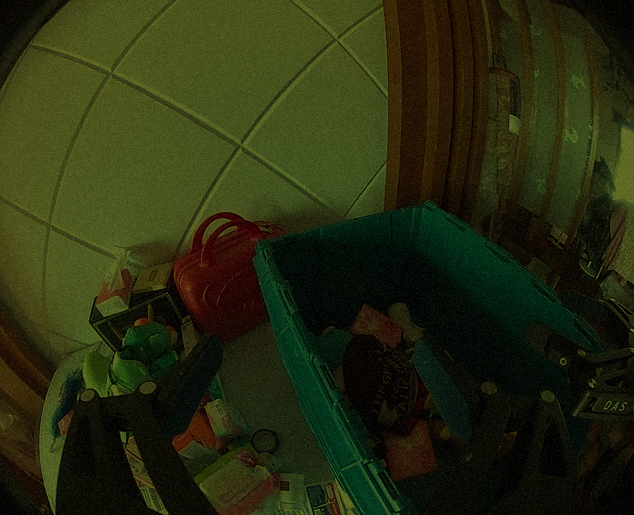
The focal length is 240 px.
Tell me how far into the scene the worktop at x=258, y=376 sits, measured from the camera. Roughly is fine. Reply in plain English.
The worktop at x=258, y=376 lies at roughly 521 millimetres from the camera.
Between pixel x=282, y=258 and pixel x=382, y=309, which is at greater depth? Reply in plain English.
Ranking pixel x=282, y=258 and pixel x=382, y=309 by depth, the farther comes out as pixel x=382, y=309.
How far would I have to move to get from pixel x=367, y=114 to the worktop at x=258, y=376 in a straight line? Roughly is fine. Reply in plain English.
The 3D distance between pixel x=367, y=114 and the worktop at x=258, y=376 comes to 797 millimetres.
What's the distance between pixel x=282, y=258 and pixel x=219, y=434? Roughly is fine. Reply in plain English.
The 3D distance between pixel x=282, y=258 and pixel x=219, y=434 comes to 357 millimetres.
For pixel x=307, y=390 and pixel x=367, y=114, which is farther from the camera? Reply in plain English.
In this photo, of pixel x=307, y=390 and pixel x=367, y=114, the more distant one is pixel x=367, y=114.
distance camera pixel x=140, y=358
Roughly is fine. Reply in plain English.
Pixel x=140, y=358 lies at roughly 396 millimetres from the camera.
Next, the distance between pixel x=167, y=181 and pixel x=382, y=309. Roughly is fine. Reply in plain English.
The segment joining pixel x=167, y=181 and pixel x=382, y=309 has a length of 651 millimetres.
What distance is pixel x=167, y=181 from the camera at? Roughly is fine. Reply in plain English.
The distance from the camera to pixel x=167, y=181 is 493 millimetres.
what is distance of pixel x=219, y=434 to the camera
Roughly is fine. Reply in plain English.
Pixel x=219, y=434 has a depth from the camera of 343 millimetres.
